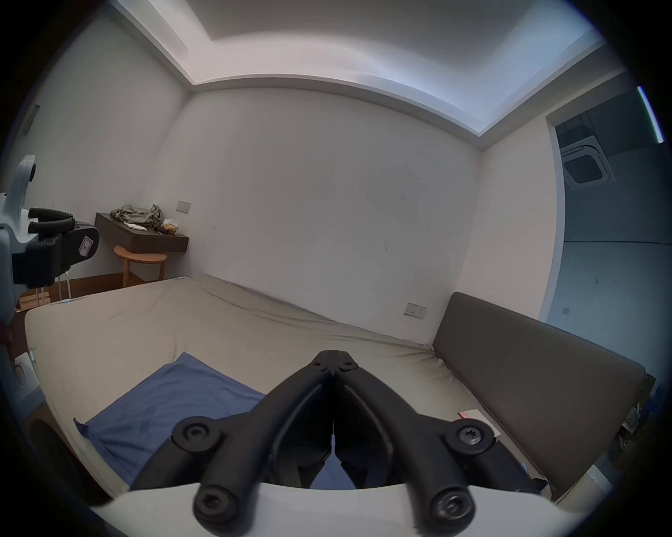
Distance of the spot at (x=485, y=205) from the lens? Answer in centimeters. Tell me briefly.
125 centimetres or so.
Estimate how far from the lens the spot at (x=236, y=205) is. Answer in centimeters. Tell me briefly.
About 141 centimetres.
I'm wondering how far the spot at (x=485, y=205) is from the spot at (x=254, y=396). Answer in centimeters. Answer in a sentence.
They're about 187 centimetres apart.
